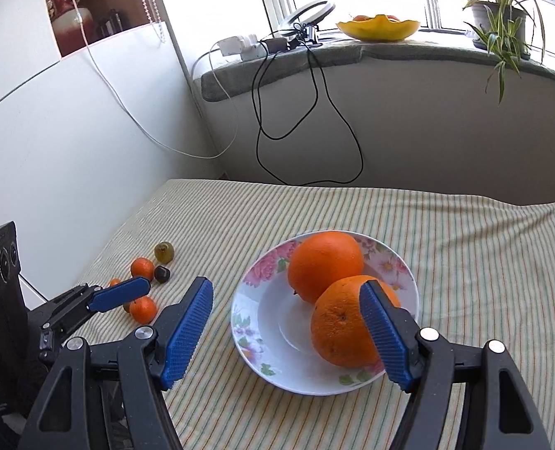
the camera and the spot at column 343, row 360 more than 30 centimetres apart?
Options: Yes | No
No
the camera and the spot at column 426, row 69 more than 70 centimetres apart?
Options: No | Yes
No
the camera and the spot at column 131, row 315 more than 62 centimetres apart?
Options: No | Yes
No
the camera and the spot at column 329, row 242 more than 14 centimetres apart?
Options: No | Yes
Yes
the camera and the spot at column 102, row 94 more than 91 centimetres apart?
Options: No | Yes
No
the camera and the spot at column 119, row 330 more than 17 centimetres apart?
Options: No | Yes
Yes
